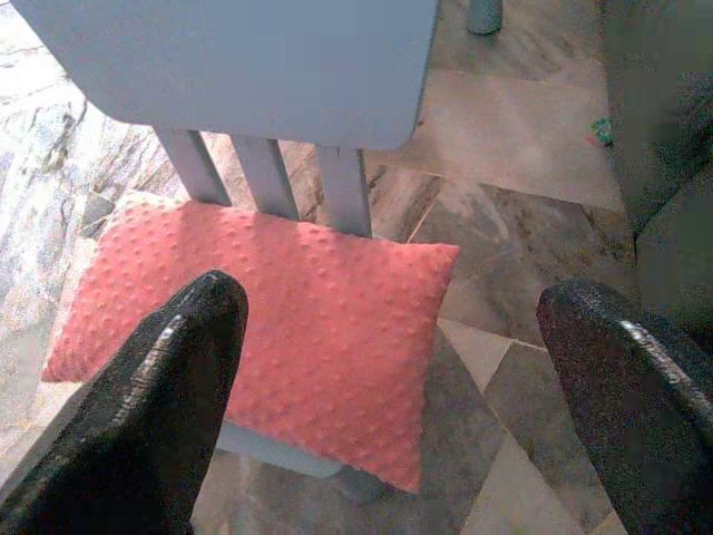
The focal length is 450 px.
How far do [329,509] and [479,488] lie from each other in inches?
8.55

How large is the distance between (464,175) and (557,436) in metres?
0.471

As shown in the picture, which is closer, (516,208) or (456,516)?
(456,516)

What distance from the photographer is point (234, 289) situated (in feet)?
0.302

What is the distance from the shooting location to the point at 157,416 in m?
0.063

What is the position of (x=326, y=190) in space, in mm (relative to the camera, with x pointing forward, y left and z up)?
(439, 30, 74)

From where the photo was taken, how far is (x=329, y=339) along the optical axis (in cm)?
38.7

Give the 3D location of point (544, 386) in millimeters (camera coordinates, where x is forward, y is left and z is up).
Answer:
(682, -281, -180)

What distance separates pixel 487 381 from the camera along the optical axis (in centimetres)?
69.7

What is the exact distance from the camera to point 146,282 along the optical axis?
44.3cm

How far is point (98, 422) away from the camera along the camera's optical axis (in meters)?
0.057

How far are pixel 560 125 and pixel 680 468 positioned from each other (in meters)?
0.919

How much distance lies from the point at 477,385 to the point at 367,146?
0.463m

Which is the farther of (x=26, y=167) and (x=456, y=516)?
(x=26, y=167)

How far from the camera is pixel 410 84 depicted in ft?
1.031

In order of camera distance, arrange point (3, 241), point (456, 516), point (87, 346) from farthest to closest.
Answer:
point (3, 241) → point (456, 516) → point (87, 346)

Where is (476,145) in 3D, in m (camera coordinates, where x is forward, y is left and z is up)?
(0.873, -0.229, 0.235)

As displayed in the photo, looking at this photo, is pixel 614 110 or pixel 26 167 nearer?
pixel 614 110

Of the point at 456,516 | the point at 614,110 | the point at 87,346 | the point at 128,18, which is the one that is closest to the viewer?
the point at 128,18

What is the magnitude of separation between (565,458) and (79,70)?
74.0 centimetres

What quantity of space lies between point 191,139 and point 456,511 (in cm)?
58.7

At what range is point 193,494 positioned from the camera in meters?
0.074

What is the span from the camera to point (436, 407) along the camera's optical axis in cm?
69.2
